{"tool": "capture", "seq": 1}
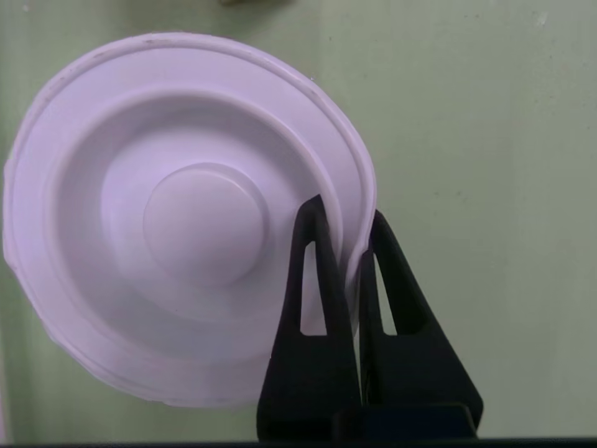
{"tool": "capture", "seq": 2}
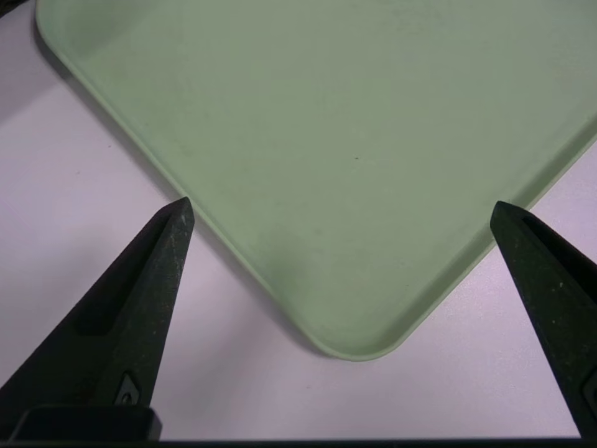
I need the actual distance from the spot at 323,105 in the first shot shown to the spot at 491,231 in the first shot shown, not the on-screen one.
~7.4 centimeters
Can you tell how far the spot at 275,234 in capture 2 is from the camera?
Its depth is about 22.1 centimeters.
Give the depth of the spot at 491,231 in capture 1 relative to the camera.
I'd estimate 14.1 centimeters.
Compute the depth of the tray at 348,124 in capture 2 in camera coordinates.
Its depth is about 23.5 centimeters.
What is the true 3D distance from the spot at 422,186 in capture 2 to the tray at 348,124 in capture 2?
Roughly 5.6 centimeters in a straight line.
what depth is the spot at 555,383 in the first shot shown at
Looks like 14.6 centimeters.
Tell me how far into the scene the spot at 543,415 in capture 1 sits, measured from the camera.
14.8 centimeters or so.
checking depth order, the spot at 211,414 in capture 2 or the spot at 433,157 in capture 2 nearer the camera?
The spot at 211,414 in capture 2 is nearer the lens.
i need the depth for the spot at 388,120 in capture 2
Its depth is about 23.8 centimeters.
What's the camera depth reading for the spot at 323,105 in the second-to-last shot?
About 13.7 centimeters from the camera.
